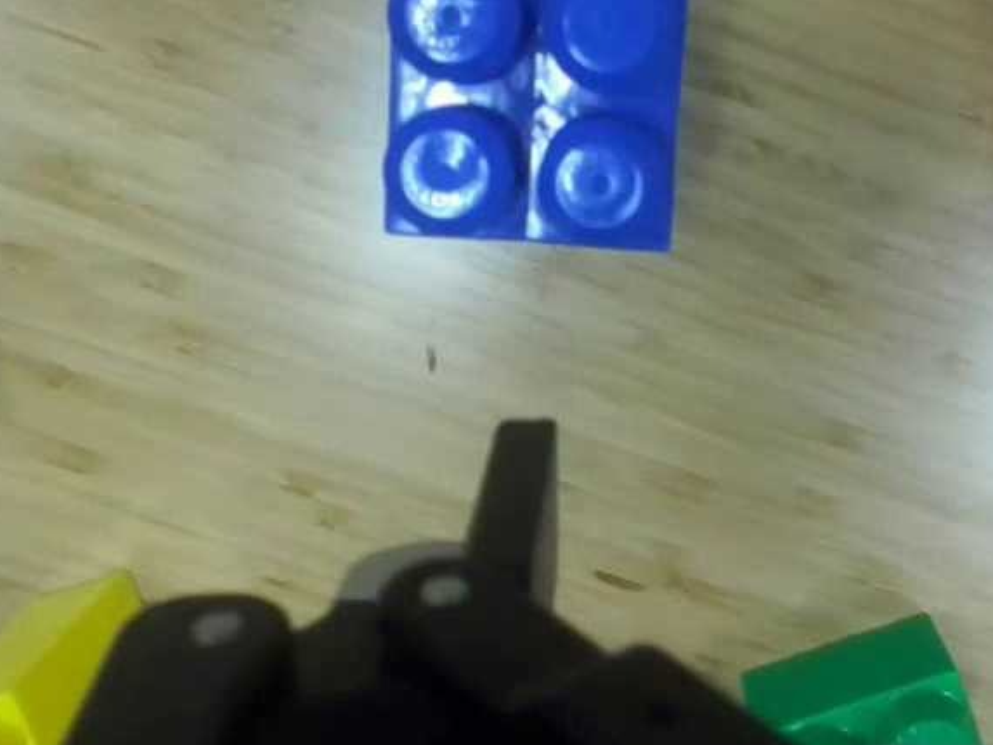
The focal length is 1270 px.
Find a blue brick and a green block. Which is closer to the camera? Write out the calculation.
Blue brick: at (538, 35), depth ≈ 26.4 cm
Green block: at (869, 693), depth ≈ 37.0 cm
Depths: 26.4 < 37.0
Closer to the camera: blue brick
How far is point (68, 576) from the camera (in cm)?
39.9
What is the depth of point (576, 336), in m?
0.385
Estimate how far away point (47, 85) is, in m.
0.364
